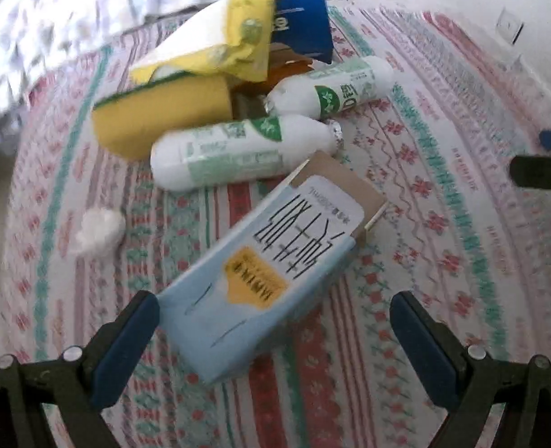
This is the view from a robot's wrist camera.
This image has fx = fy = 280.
Need to know if the pale blue carton at (267,271) is further from the camera than the patterned bedspread at (443,213). Reply YES or NO. Answer: NO.
How far back from the lens is the yellow sponge at (163,113), in inches? Leave out the unit. Answer: 5.5
How much larger is the depth of the dark blue box at (303,25) than that of the yellow packet at (240,41), in inches? Leave out the unit. Answer: 1.6
I'd like to know the distance between the pale blue carton at (267,271) and the yellow sponge at (163,113). In inches, please. Leave out the unit. Answer: 4.1
Say the depth of point (407,206). In inches, please. Leave out the unit. Answer: 6.6
What's the z-distance of point (202,208) from the camera, in inches? Leave out the unit. Answer: 6.8
Measure how far the yellow packet at (240,41) and the dark blue box at (303,25) are from each other. In inches, please. Leave out the unit. Answer: 2.8
Camera-to-crumpled white tissue at (98,228) range, in inches? Leave out the unit. Answer: 5.9
